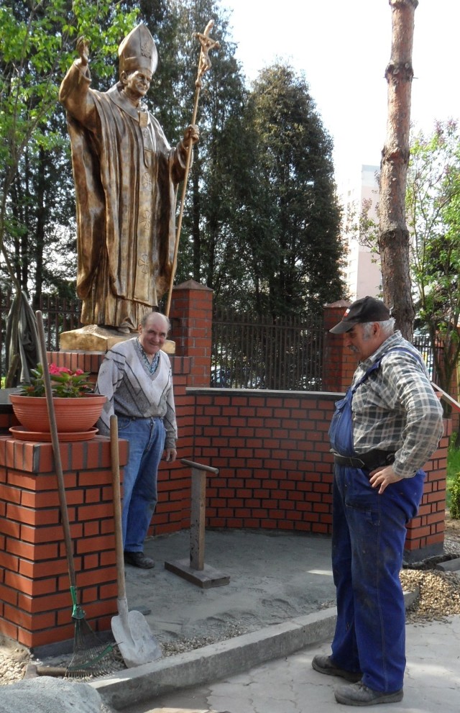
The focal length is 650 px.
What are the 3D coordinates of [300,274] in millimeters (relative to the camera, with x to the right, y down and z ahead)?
(2384, -2787, 21969)

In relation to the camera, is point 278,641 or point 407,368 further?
point 278,641

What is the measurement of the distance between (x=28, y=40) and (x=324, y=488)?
29.7 feet

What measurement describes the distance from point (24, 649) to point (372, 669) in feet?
5.31

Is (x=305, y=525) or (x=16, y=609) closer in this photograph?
(x=16, y=609)

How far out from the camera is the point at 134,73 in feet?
15.8

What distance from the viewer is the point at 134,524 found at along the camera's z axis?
14.4ft

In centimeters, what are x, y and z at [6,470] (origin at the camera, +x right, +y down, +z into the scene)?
(-111, 57, 320)

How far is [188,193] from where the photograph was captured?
20672mm

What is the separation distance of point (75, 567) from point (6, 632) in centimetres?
47

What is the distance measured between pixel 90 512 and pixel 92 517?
28 millimetres

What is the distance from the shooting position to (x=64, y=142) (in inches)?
506

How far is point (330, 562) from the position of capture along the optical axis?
15.7 ft

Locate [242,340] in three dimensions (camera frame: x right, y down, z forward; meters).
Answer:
(0.19, -0.24, 9.94)

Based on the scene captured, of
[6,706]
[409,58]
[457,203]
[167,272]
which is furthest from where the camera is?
[457,203]

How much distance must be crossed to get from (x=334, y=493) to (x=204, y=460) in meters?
2.53

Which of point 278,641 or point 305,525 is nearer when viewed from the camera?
point 278,641

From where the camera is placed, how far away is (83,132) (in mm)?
4688

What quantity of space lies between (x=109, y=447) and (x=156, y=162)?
102 inches

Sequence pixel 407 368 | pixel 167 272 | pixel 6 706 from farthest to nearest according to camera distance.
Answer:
pixel 167 272
pixel 407 368
pixel 6 706

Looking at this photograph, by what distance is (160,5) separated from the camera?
19.4m

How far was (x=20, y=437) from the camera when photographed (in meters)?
3.24

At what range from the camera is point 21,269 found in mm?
18188
